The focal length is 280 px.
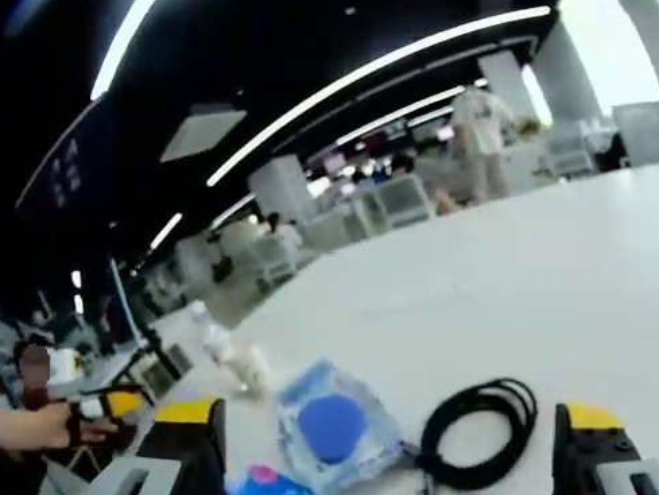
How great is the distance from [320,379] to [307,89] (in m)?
4.392

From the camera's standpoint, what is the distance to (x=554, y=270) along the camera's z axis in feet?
1.113

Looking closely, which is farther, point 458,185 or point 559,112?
point 559,112

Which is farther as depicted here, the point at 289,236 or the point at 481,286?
the point at 289,236

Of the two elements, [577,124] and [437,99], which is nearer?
[577,124]

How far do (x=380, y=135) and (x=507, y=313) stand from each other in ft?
10.989

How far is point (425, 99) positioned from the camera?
4944 mm

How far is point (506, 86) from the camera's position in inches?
156.50

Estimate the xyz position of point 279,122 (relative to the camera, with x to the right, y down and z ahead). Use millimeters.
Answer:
(-877, -2039, 4307)

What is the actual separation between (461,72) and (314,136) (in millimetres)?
3377

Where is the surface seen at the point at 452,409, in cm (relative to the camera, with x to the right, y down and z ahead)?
(11.0, 15.1, 21.6)

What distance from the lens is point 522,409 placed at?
0.583ft

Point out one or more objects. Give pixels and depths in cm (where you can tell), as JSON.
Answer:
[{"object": "blue disc", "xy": [332, 425], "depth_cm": 27.3}, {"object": "coiled black cable", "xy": [479, 433]}]

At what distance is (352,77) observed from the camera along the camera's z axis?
3.685 m

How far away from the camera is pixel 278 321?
74.7cm

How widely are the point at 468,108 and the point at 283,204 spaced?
177.25 inches

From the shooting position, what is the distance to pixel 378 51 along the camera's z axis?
132.29 inches

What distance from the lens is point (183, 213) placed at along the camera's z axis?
5450mm
